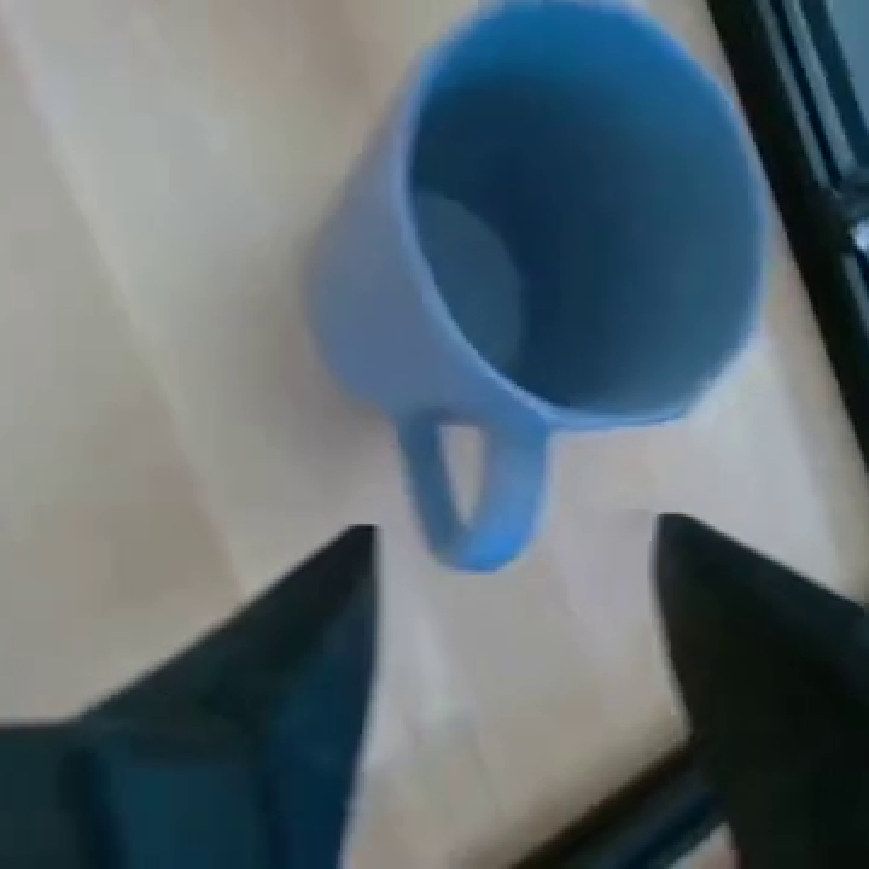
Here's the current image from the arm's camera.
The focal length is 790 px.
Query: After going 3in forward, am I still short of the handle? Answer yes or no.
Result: No
